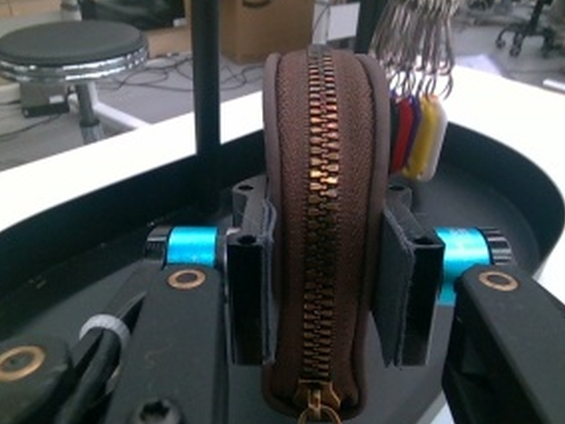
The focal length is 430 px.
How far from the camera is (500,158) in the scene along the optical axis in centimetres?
24.7

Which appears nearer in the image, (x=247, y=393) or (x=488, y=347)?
(x=488, y=347)

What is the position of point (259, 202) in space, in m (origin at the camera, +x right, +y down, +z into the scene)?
(-0.005, -0.002, 0.099)

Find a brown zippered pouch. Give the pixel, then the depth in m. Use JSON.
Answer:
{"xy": [321, 219], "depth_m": 0.092}

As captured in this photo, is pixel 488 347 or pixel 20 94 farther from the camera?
pixel 20 94

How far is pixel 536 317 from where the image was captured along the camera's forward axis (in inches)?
2.41

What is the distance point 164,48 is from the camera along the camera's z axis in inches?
96.38

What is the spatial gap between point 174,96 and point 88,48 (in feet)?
3.790

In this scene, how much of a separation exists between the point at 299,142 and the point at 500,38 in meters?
3.522

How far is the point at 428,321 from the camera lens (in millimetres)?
83

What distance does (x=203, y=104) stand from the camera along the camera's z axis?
193mm

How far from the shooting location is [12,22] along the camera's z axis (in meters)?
1.426

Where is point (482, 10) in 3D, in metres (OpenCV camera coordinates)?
(1.554, -1.566, 3.345)

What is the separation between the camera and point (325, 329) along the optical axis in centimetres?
9.6

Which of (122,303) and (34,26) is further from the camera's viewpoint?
(34,26)

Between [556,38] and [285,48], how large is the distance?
6.005ft

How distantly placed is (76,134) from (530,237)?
1.749 meters

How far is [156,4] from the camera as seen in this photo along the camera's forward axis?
2.425 m
